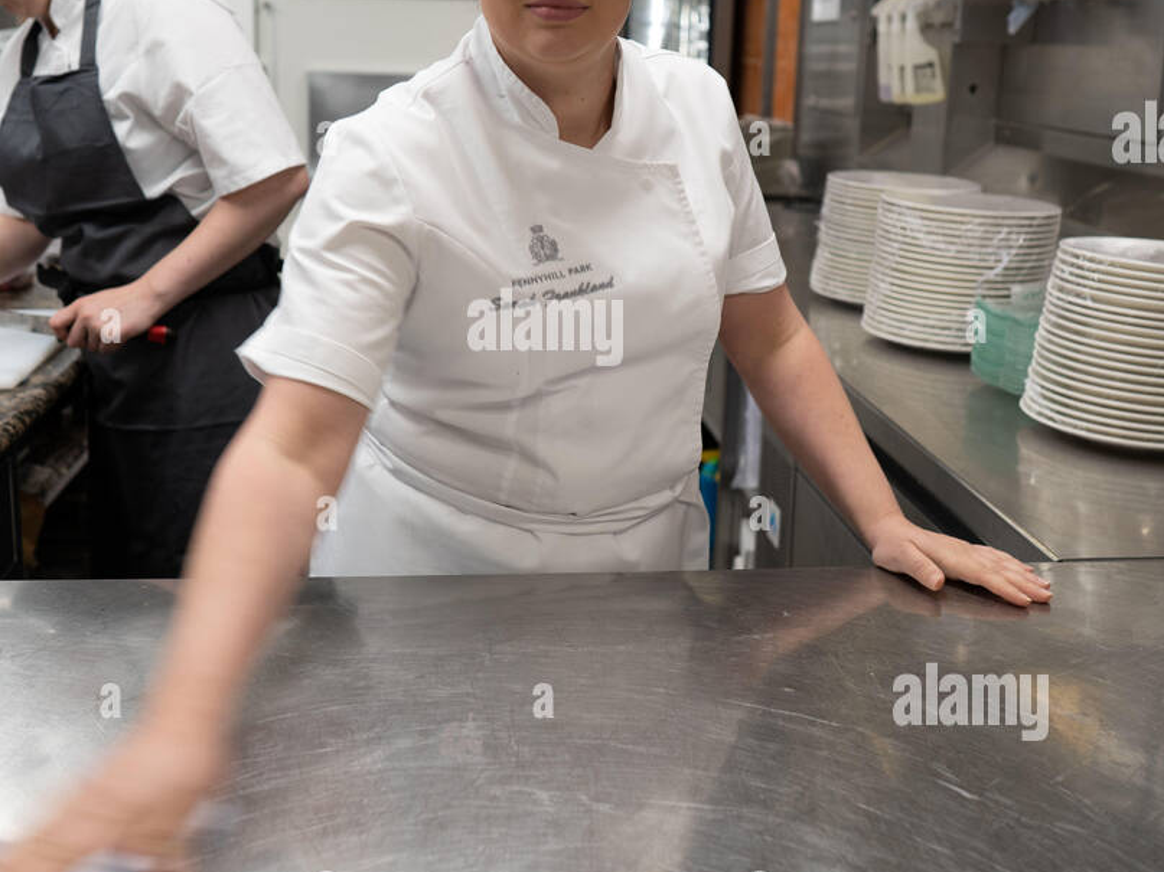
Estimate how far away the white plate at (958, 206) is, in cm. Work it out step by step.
Edges: (879, 203), (1061, 208)
Physical size: about 30.4 cm
Size in pixels = sqrt((1061 - 879)^2 + (208 - 203)^2) = 182 px
Focal length: about 1340 px
Distance from the camera = focal length * physical size / size in pixels = 1340 * 30.4 / 182 = 223.8 cm
